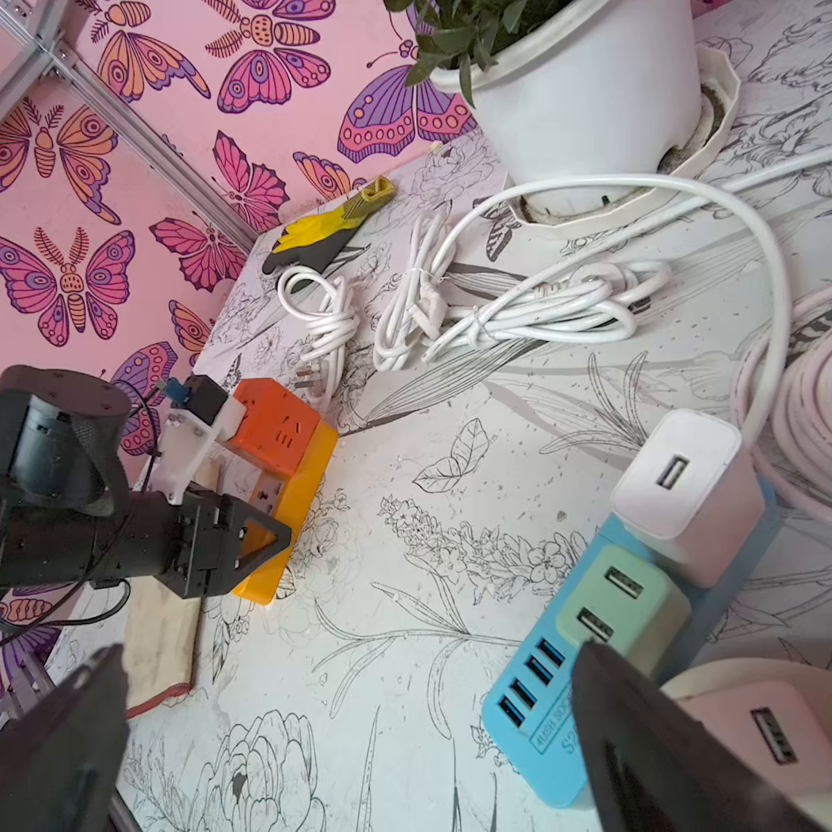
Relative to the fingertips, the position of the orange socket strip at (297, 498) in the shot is higher.
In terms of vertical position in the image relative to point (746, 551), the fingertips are further down.
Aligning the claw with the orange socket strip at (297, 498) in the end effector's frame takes 48 mm left and 163 mm down.
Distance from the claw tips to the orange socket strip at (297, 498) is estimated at 321 mm.
